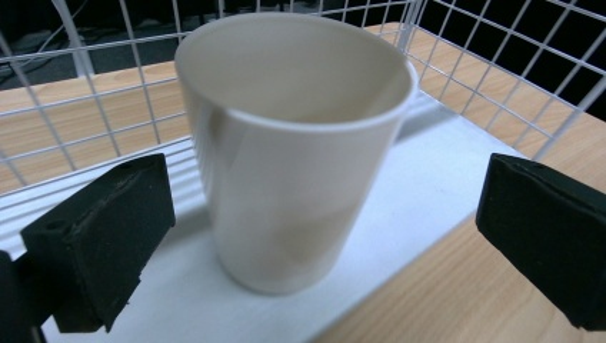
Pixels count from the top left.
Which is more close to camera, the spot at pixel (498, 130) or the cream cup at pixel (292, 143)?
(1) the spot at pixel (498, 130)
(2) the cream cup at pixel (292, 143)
(2)
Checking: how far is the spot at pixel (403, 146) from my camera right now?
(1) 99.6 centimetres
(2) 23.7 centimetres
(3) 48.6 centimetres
(2)
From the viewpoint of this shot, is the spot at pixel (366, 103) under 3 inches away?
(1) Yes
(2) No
(2)
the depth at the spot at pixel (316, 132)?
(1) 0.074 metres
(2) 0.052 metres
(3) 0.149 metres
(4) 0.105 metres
(1)
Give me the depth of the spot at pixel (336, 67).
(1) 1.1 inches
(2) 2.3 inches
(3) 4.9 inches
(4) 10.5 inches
(3)
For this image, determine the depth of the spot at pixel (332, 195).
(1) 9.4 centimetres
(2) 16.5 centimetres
(1)
